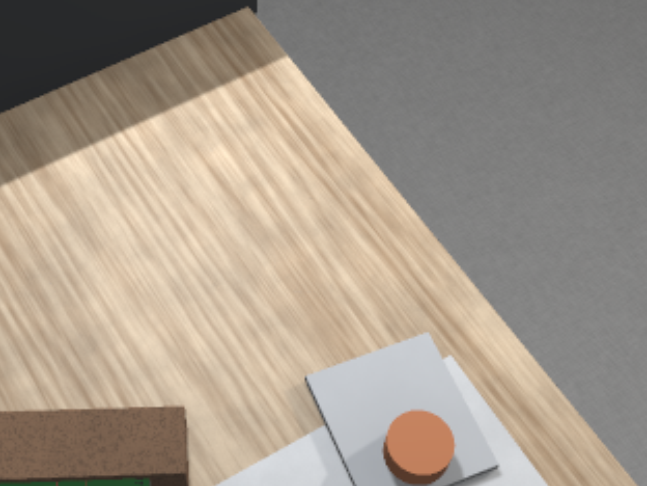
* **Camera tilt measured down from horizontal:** 58 degrees
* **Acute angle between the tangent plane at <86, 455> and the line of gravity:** 74 degrees
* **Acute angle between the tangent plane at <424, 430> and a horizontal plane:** 0 degrees
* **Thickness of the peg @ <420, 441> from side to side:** 5.4cm
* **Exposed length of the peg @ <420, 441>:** 2.3cm
